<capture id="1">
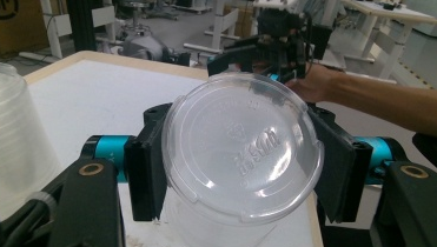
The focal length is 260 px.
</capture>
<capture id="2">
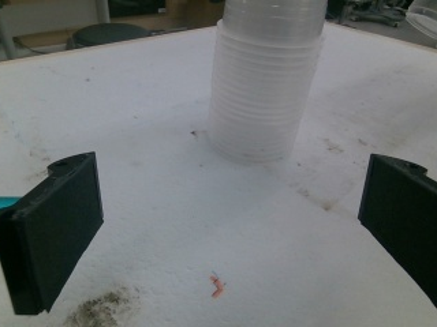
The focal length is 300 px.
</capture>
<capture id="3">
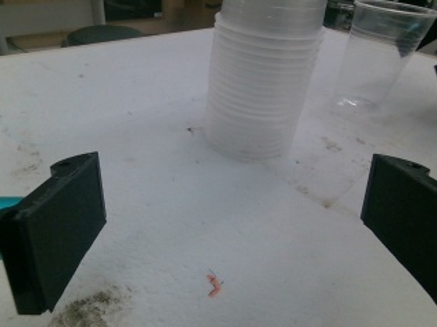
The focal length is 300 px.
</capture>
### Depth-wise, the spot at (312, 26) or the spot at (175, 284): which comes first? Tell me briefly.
the spot at (175, 284)

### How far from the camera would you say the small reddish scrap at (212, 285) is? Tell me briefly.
Roughly 13.7 cm from the viewpoint.

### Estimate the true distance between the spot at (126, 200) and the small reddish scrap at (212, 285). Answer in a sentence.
I'd say 7.2 cm.

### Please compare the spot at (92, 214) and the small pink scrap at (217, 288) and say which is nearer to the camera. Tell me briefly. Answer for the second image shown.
The spot at (92, 214), by the look of it.

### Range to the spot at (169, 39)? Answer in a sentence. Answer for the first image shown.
The camera is 291.1 cm from the spot at (169, 39).

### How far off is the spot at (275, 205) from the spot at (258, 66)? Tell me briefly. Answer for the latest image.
Around 8.5 cm.

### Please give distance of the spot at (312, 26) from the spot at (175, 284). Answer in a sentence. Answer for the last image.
It comes to 15.8 cm.

